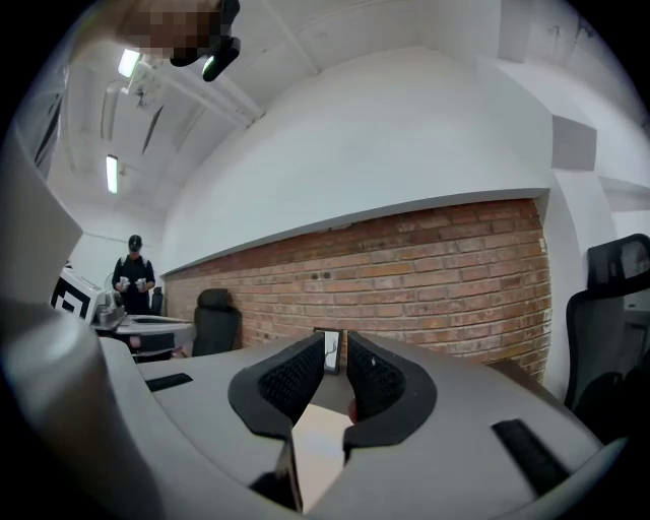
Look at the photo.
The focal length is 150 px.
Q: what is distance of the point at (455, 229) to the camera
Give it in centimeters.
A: About 52.5 cm from the camera.
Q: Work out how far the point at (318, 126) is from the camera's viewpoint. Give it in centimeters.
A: 74.2 cm or so.
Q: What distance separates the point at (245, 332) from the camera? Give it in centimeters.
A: Looks like 96.9 cm.
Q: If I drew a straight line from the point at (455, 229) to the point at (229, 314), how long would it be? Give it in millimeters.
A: Looks like 1460 mm.
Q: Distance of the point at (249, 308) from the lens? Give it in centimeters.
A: That's 97.4 cm.
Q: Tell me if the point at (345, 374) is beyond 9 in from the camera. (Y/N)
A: Y
